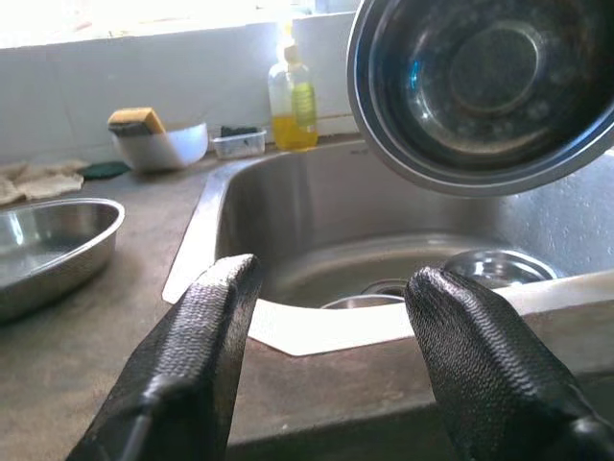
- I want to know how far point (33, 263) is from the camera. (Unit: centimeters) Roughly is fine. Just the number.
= 30
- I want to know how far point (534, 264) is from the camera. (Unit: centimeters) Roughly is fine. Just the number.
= 53
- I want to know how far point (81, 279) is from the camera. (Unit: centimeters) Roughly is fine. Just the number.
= 26
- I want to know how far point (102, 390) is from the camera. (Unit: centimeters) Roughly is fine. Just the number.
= 17
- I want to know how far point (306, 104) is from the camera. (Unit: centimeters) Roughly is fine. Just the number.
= 58
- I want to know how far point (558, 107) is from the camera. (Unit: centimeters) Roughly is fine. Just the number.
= 22
